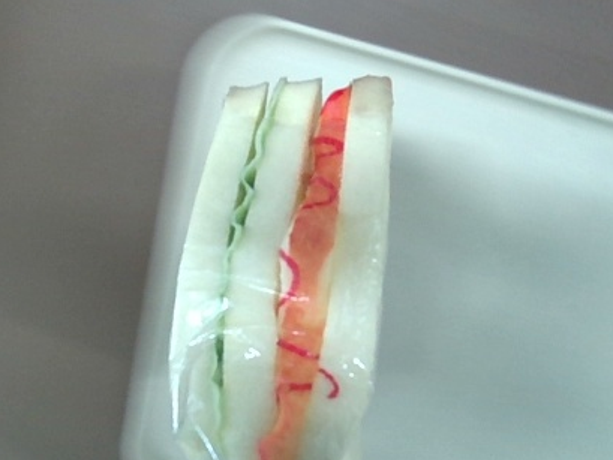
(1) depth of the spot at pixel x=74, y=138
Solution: 28.5cm
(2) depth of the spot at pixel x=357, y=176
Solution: 13.3cm
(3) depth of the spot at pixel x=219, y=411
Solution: 11.8cm
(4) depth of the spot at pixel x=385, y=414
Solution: 29.8cm
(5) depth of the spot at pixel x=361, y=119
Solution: 14.0cm
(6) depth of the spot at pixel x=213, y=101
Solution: 26.9cm
